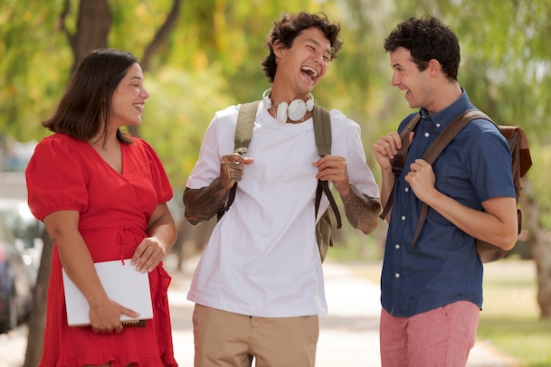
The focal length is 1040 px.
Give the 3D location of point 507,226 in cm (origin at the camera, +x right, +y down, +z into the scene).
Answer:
(98, 18, 440)

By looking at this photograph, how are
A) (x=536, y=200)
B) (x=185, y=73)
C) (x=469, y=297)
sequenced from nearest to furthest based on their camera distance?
(x=469, y=297) → (x=536, y=200) → (x=185, y=73)

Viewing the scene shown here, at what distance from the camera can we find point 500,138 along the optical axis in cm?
452

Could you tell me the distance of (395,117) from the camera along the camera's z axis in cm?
2196

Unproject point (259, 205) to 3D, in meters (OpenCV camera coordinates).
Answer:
(-0.08, 0.11, 4.98)

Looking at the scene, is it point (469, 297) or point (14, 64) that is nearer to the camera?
point (469, 297)

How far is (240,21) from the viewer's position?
18.1 meters

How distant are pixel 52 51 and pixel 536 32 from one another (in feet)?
21.3

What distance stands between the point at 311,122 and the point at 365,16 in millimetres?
14672

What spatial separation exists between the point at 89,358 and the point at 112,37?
9378 millimetres

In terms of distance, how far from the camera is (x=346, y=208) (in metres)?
4.98

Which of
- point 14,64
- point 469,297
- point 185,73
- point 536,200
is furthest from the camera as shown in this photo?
point 185,73

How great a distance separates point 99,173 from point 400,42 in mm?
1480

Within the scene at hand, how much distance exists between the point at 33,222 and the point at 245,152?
1286cm

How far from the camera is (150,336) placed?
4.63 meters

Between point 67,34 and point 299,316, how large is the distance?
20.9 feet

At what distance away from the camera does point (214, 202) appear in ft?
16.2

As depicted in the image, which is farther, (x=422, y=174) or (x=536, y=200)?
(x=536, y=200)

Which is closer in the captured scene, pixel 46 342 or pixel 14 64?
pixel 46 342

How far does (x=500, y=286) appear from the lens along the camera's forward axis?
95.9ft

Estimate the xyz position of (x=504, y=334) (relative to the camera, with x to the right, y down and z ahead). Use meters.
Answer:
(3.35, 2.22, 15.29)

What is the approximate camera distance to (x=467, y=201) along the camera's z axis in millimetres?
4579

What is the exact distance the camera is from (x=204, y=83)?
87.9 feet
